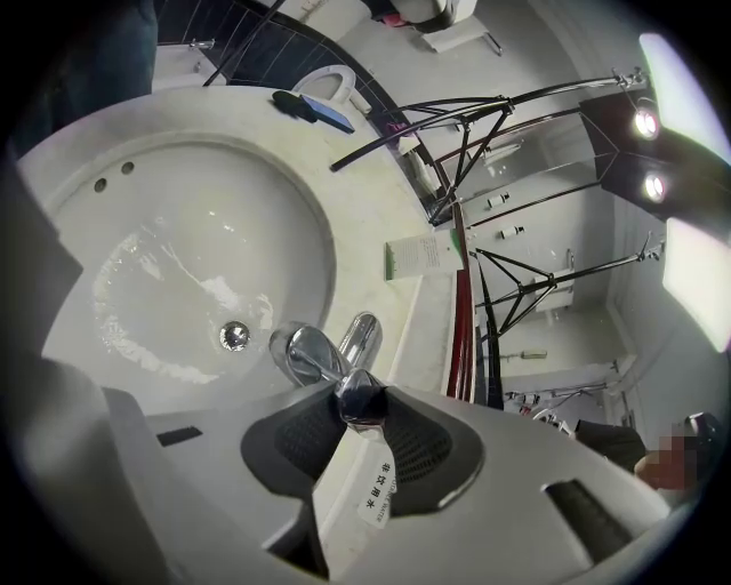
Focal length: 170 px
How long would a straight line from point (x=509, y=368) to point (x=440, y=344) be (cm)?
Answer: 157.1 cm
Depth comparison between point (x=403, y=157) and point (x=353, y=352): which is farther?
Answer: point (x=403, y=157)
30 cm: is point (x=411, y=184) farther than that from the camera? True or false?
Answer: true
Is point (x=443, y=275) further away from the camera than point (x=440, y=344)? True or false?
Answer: true
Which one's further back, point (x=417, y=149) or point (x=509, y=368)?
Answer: point (x=509, y=368)
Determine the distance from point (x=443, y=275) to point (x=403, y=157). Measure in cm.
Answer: 72.9 cm
